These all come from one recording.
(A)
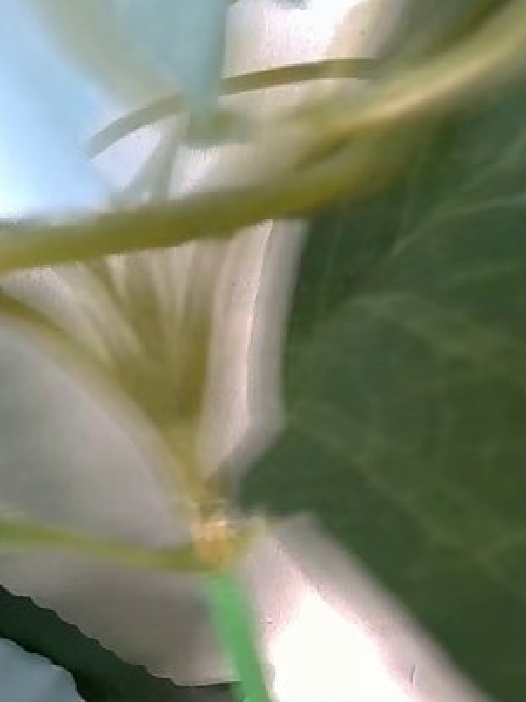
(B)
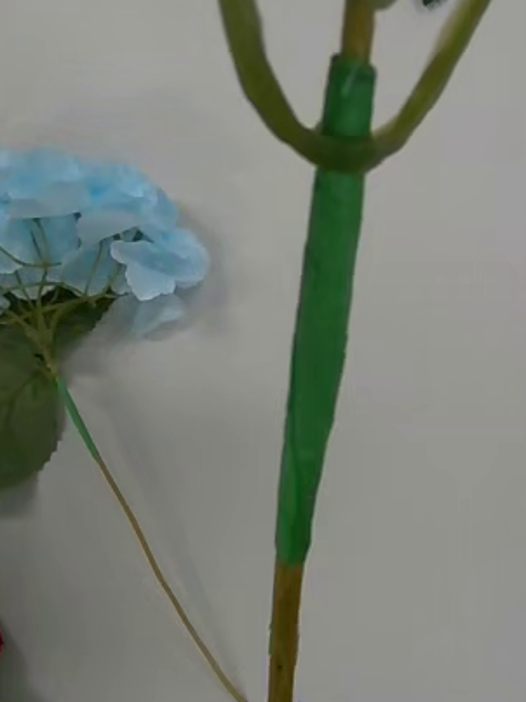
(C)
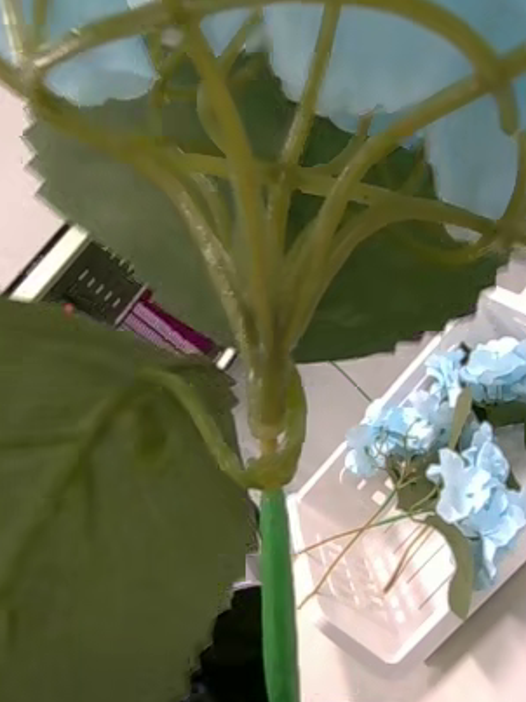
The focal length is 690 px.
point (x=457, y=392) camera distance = 72 centimetres
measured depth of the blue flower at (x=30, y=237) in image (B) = 31 centimetres
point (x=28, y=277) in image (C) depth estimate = 192 centimetres
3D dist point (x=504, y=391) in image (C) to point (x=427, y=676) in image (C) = 29 centimetres
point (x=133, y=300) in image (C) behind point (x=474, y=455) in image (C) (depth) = 139 centimetres
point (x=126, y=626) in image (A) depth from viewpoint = 11 centimetres
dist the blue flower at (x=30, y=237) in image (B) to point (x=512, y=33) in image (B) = 25 centimetres
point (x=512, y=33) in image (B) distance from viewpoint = 34 centimetres
